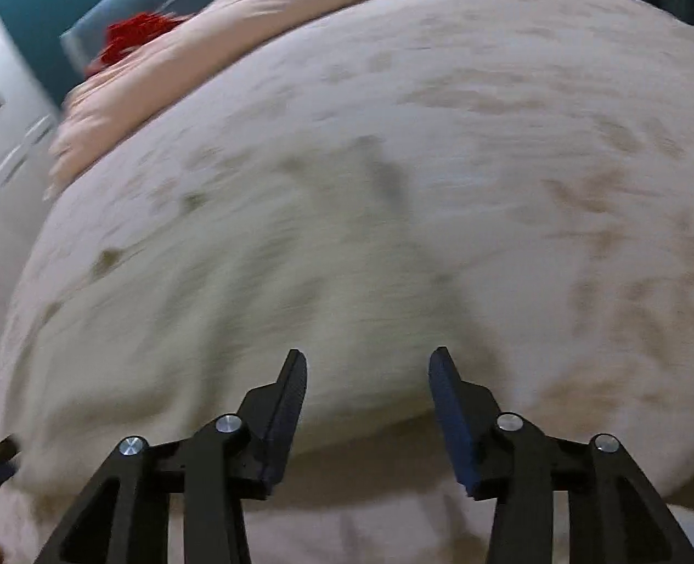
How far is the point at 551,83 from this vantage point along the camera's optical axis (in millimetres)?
263

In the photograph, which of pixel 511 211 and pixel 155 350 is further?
pixel 155 350

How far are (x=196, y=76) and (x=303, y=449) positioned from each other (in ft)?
3.105

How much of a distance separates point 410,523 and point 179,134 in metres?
0.639

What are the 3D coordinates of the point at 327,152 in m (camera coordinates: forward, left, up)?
(0.302, 0.019, 0.121)

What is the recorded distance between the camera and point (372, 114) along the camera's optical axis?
0.317m

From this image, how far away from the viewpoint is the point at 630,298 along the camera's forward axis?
0.135 meters

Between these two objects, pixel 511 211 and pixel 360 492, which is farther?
pixel 511 211

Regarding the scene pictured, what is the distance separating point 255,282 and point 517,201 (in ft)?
0.597

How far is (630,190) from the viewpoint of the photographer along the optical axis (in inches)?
6.59

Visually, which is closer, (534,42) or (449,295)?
(449,295)

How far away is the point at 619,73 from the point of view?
9.52 inches

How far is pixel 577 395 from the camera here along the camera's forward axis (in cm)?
12.6

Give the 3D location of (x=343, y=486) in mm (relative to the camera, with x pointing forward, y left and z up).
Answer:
(143, 3, -99)

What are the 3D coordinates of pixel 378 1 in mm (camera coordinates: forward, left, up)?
(721, -77, 796)

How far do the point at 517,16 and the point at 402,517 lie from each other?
0.696 metres

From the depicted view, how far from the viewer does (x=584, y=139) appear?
207 millimetres

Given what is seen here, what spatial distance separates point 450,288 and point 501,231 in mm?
50

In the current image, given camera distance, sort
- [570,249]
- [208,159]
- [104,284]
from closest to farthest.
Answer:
[570,249]
[104,284]
[208,159]

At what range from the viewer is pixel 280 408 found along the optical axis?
8.7 cm

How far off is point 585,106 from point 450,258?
8.75 inches

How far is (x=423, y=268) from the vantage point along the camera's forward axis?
19.5 centimetres

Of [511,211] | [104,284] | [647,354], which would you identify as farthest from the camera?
[104,284]
